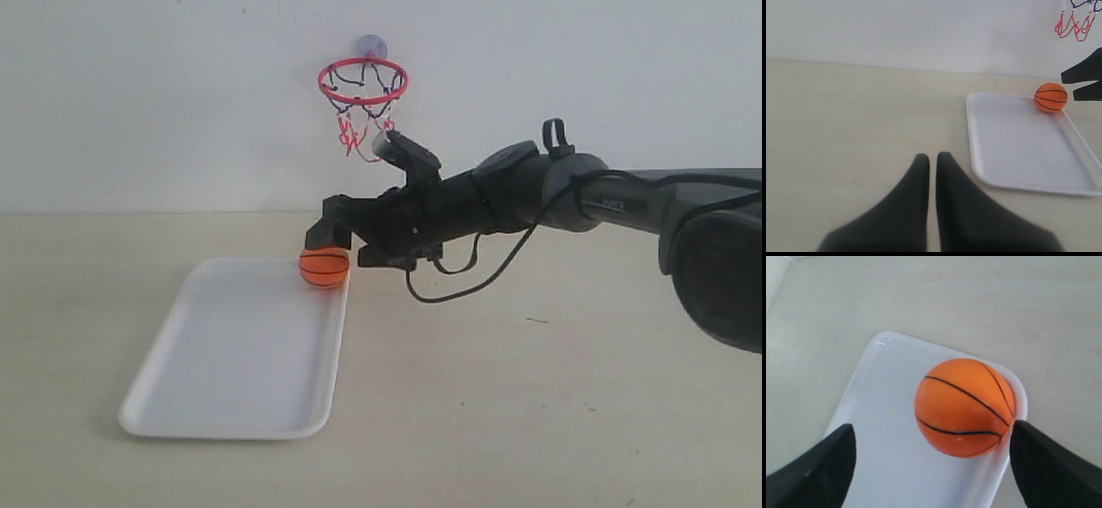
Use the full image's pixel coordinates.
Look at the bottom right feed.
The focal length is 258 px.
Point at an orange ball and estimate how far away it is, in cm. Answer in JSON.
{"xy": [965, 407], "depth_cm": 13.1}
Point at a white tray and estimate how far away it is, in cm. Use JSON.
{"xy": [887, 430], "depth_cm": 23.8}
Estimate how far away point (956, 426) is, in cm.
13.2
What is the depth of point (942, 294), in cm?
26.8
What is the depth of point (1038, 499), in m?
0.083
